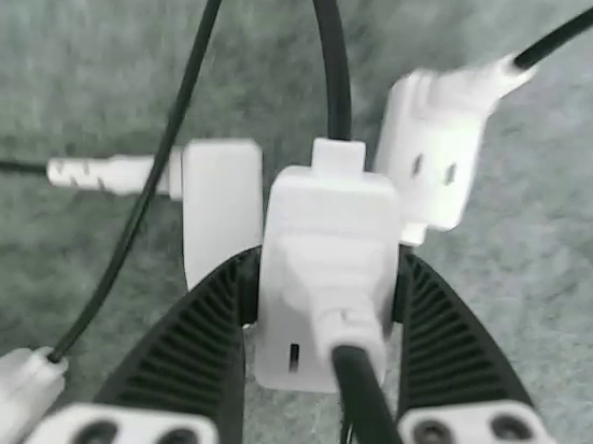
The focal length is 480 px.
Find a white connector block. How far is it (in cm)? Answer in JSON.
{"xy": [332, 234], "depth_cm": 11.4}
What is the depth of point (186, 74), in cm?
15.5
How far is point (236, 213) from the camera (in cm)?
13.7
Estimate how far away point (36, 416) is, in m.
0.133
